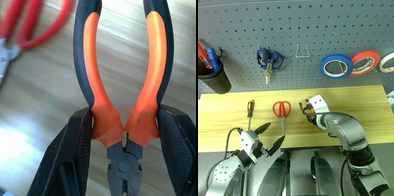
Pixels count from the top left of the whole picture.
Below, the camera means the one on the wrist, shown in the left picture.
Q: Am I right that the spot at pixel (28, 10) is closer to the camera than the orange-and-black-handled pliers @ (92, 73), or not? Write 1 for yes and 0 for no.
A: 0
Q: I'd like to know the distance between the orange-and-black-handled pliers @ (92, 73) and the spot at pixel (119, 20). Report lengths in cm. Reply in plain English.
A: The estimated distance from the spot at pixel (119, 20) to the orange-and-black-handled pliers @ (92, 73) is 9.1 cm.
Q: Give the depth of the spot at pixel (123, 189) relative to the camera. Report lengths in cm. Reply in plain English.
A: Seen from the camera, the spot at pixel (123, 189) lies at a depth of 10.1 cm.
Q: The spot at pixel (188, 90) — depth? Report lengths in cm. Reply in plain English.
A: From the viewpoint of this photo, the spot at pixel (188, 90) is 13.8 cm away.
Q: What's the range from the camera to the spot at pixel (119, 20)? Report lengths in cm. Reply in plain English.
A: The distance between the lens and the spot at pixel (119, 20) is 14.9 cm.
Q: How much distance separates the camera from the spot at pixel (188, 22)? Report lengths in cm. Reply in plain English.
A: The distance between the lens and the spot at pixel (188, 22) is 13.7 cm.
